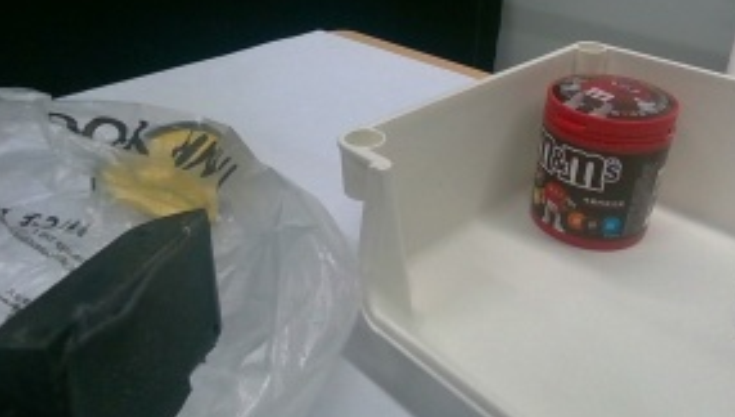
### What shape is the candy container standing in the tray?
It is a short, upright cylinder.

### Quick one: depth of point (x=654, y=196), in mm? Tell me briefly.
The camera is 269 millimeters from point (x=654, y=196).

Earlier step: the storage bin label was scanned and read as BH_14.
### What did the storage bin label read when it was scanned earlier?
BH_14

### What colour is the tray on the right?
White or off-white

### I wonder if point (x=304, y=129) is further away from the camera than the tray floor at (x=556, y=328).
Yes

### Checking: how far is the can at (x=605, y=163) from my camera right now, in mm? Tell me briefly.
I'd say 252 millimeters.

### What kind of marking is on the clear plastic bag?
It has black printed lettering on it.

